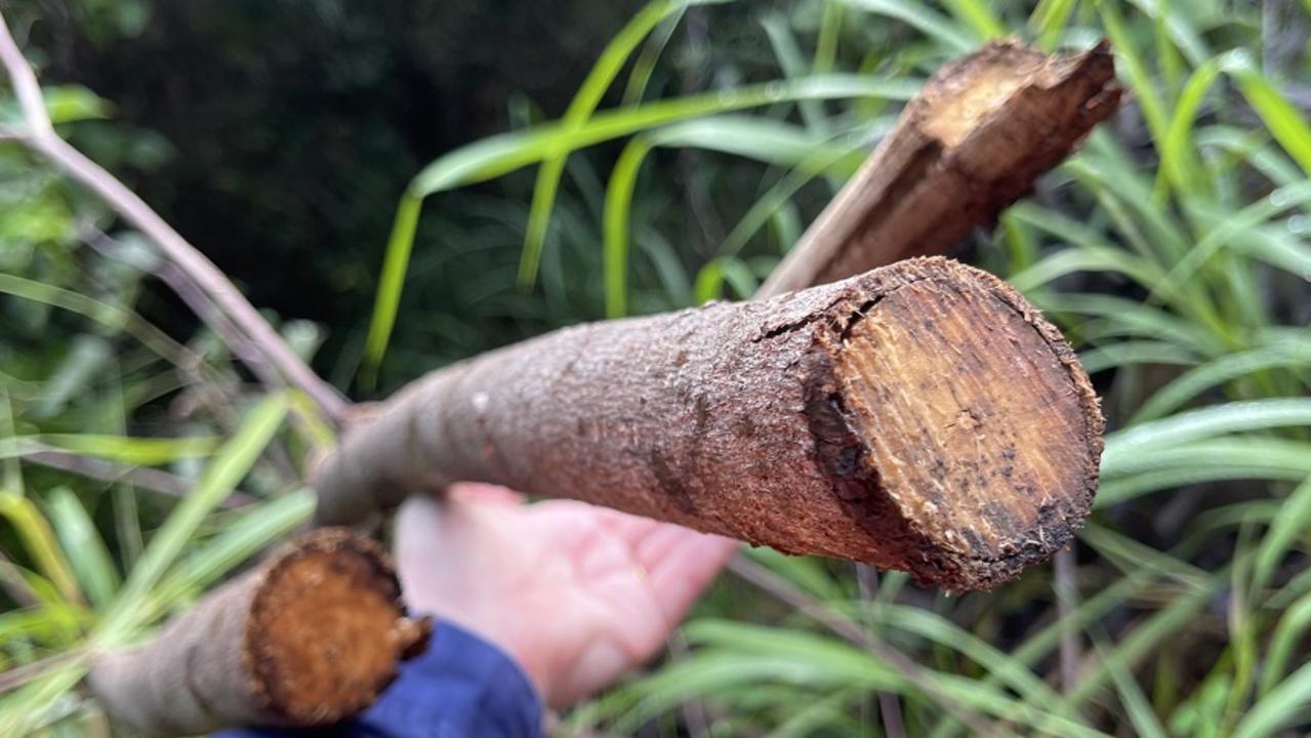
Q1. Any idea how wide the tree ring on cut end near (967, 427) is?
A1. 48 millimeters

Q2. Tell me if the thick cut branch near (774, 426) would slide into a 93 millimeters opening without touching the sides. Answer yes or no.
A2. yes

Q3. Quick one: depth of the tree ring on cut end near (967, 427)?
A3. 178 millimeters

